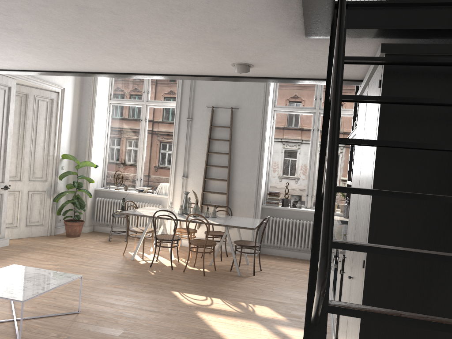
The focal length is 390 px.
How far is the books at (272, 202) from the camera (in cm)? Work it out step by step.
Opposite edges: (266, 202), (279, 202)
Actual size ≈ 27.1 cm
Apparent size = 279 - 266 = 13 px
Depth = focal length × actual size / apparent size = 390 × 27.1 / 13 = 813.0 cm
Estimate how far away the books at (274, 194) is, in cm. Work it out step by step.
Opposite edges: (266, 194), (280, 194)
Actual size ≈ 26.1 cm
Apparent size = 280 - 266 = 14 px
Depth = focal length × actual size / apparent size = 390 × 26.1 / 14 = 727.1 cm
